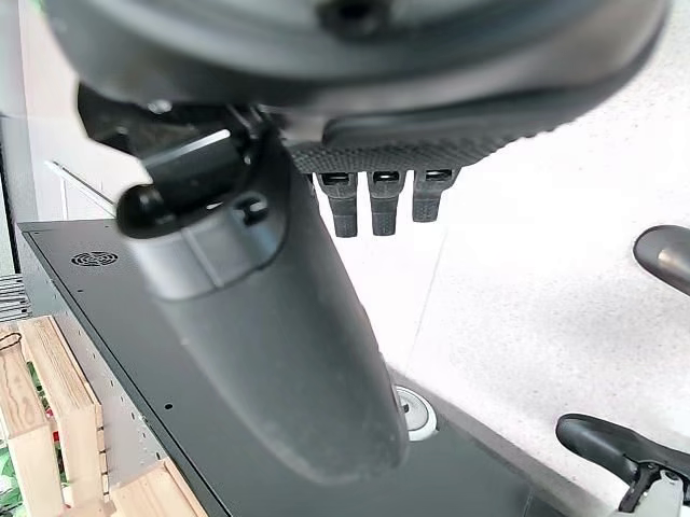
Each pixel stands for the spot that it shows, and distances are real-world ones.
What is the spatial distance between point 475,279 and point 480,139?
49.7cm

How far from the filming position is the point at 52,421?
600mm

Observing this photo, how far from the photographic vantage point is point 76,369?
712mm

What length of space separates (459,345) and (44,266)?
1.029 m

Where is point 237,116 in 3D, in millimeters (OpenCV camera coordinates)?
(-16, -24, 51)

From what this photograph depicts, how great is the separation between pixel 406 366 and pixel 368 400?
58.1cm

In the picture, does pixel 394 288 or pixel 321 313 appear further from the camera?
pixel 394 288

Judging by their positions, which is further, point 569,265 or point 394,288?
point 394,288

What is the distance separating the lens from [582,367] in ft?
1.491

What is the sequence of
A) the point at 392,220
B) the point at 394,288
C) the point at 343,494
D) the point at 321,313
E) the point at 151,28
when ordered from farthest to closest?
the point at 394,288, the point at 343,494, the point at 392,220, the point at 321,313, the point at 151,28

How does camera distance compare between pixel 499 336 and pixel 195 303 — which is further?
pixel 499 336

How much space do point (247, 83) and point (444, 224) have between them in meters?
0.530

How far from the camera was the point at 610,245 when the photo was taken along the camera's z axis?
0.417 m

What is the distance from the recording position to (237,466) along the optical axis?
17.52 inches

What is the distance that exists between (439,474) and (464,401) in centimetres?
12.2

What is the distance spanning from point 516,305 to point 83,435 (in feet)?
2.773

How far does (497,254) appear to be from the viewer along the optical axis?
499mm

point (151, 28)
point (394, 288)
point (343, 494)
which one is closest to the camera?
point (151, 28)

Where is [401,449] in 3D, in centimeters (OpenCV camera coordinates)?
(1.6, 4.8, 8.6)

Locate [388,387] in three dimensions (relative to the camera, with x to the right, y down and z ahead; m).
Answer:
(0.012, 0.030, 0.082)

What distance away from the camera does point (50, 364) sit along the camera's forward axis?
709mm

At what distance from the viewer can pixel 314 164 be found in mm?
79

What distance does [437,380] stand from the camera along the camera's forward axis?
1.910 ft
